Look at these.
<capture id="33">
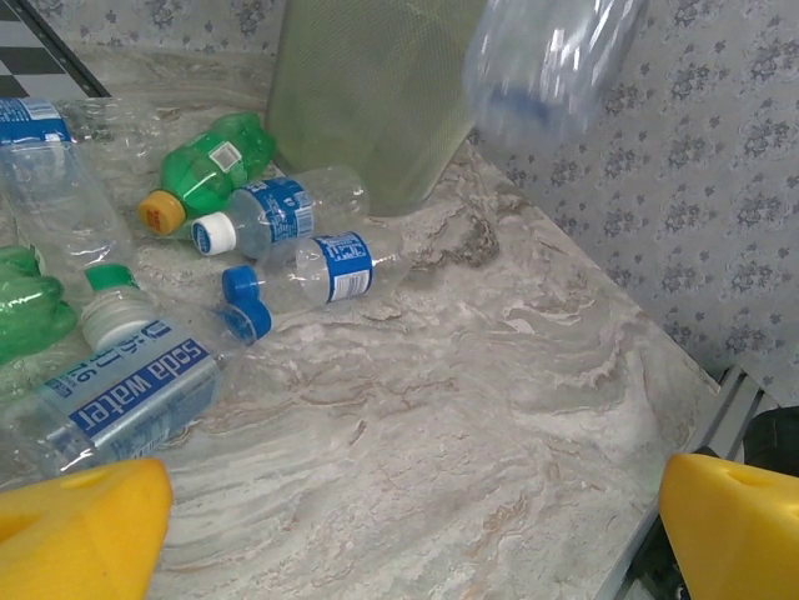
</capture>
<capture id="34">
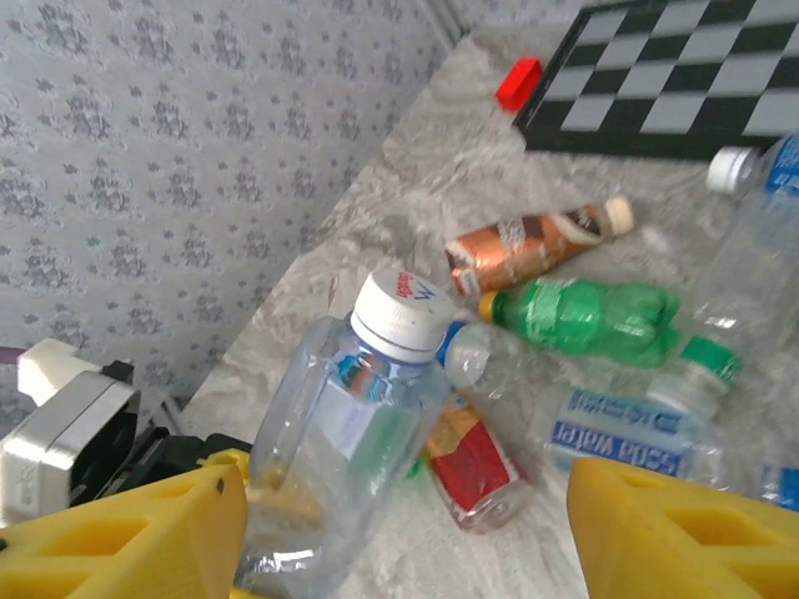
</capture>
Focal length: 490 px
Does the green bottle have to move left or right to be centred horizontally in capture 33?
Right.
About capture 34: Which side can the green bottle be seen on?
Right.
